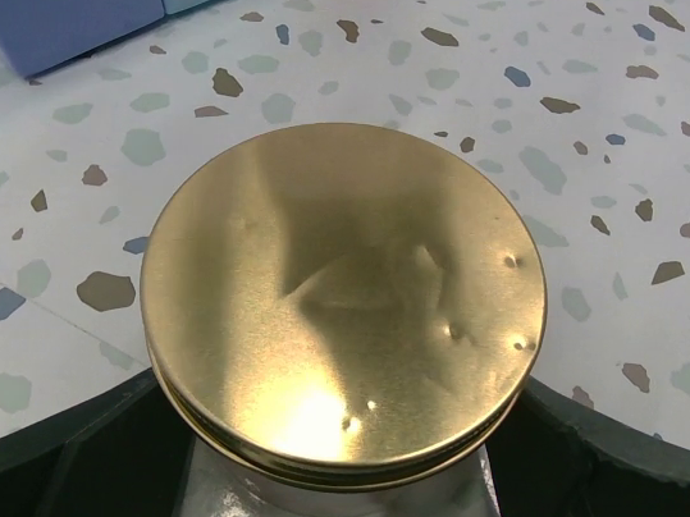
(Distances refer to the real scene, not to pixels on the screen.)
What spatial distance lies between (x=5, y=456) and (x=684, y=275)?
21.8 centimetres

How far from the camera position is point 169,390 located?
93 mm

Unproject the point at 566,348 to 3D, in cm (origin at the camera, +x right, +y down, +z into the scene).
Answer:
(7.6, 3.1, 16.7)

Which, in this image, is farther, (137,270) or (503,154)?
(503,154)

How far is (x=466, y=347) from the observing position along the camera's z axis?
9.0cm

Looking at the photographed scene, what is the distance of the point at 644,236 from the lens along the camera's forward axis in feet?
0.650

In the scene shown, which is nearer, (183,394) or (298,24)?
(183,394)

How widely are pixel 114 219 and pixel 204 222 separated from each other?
0.312 ft

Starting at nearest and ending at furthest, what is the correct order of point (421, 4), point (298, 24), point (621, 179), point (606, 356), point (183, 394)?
point (183, 394) → point (606, 356) → point (621, 179) → point (298, 24) → point (421, 4)

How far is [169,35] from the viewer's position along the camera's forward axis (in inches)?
9.57

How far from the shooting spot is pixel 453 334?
91 millimetres

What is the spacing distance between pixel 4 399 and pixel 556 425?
14.7cm

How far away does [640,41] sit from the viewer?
0.913 feet

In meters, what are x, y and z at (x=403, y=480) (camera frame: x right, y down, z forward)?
(0.010, 0.039, 0.085)

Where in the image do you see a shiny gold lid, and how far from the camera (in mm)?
[342,297], 95 mm

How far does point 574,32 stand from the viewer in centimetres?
27.6

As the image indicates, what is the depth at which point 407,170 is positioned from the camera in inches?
4.50

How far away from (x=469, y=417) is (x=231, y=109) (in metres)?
0.177
